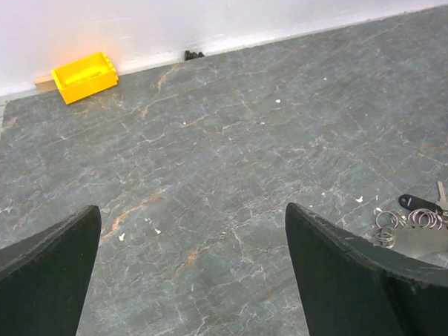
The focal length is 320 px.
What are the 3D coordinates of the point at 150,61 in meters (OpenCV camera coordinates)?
(-0.140, -0.203, 0.605)

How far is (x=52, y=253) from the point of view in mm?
95

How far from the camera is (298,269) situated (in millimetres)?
135

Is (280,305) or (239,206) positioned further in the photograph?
(239,206)

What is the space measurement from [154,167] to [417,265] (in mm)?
412

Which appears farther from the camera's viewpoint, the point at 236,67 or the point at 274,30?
the point at 274,30

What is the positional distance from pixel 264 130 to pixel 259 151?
4.2 centimetres

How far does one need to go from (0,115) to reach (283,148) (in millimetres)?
501

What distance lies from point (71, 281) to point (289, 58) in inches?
22.43

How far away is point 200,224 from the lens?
41.8 centimetres

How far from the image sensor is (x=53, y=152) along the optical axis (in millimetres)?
484

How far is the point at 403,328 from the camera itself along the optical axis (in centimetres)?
6.9

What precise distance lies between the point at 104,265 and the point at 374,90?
0.49 meters

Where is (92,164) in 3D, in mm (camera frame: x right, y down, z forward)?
(-200, -6, 471)

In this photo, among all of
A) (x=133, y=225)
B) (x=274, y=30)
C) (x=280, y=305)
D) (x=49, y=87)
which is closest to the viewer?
(x=280, y=305)

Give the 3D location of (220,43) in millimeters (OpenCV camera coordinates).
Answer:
(-8, -240, 622)

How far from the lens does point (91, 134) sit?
50.4cm

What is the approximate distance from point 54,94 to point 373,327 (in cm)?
61.3

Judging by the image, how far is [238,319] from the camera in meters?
0.35

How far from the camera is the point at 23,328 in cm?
7.9

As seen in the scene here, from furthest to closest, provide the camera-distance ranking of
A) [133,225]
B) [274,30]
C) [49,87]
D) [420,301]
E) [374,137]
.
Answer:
[274,30] > [49,87] > [374,137] > [133,225] > [420,301]

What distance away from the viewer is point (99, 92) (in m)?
0.56

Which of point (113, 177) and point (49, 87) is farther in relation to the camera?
point (49, 87)
